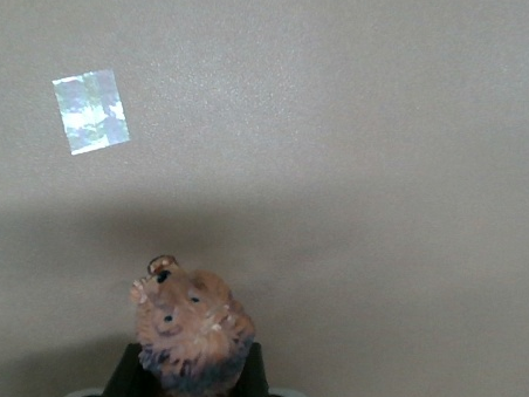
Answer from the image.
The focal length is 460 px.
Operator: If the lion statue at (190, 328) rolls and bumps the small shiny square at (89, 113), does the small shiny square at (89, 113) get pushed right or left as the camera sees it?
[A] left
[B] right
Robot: [A] left
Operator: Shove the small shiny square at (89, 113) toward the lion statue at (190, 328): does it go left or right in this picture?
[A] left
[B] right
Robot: [B] right
